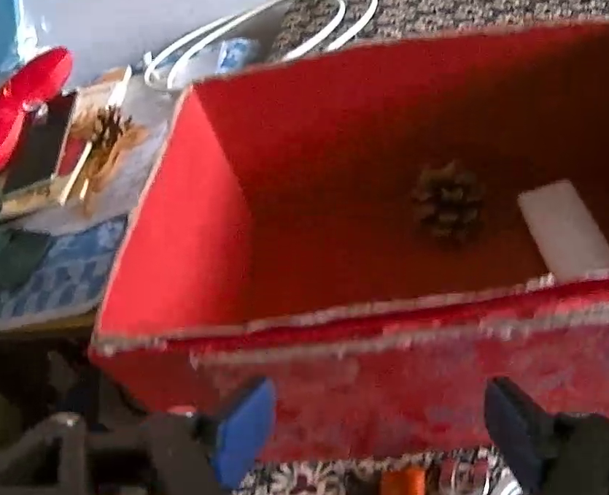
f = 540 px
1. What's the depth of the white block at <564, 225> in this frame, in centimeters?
31.2
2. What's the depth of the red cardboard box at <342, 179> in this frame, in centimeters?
37.9
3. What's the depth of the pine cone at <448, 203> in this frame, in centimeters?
32.9
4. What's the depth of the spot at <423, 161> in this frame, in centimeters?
36.1
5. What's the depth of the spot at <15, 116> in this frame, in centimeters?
60.0
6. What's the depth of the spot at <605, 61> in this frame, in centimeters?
28.2
